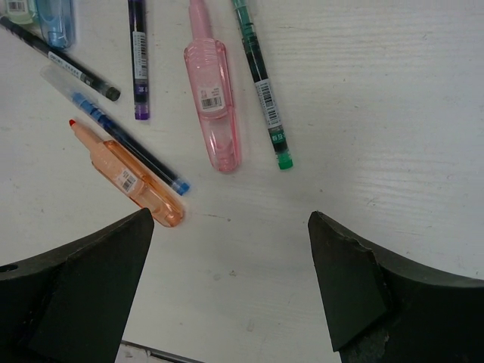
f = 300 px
(1) Is the fingertip distance to the pink marker at pixel (206, 60) shorter than 20 cm?
Solution: yep
(2) Are my fingertips within 11 cm of the blue pen at pixel (51, 75)?
Solution: nope
(3) tool tip to the orange marker at pixel (113, 162), distance please
[cm] Tell me briefly.
Solution: Approximately 12.3 cm.
(4) In 3D, how far are the fingertips from the green marker at pixel (247, 29)? [cm] Tell me briefly.
Solution: Around 11.4 cm to the green marker at pixel (247, 29).
